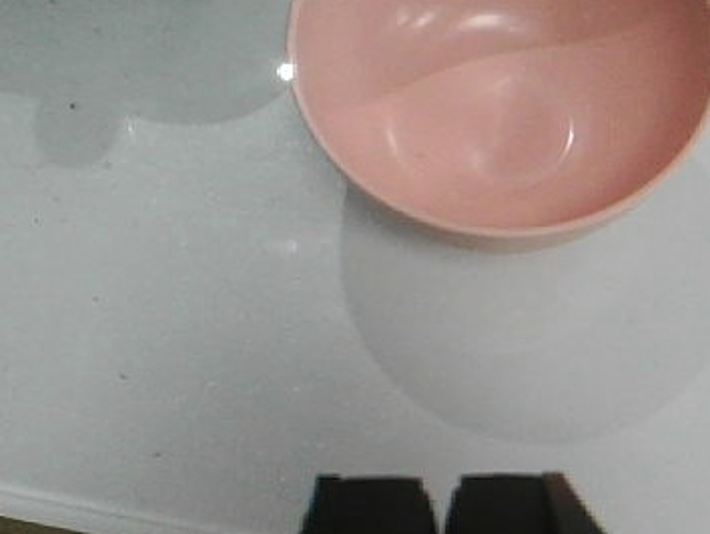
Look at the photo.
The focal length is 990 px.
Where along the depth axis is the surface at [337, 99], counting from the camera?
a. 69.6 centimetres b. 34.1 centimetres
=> b
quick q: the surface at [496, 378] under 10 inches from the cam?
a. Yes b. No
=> b
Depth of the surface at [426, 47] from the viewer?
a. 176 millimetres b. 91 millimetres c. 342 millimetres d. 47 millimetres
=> c
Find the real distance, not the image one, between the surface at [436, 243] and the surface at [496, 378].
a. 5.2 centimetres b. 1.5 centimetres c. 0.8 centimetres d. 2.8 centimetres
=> a
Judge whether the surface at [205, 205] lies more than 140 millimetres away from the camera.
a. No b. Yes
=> b
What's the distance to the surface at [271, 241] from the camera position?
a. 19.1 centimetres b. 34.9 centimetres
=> b
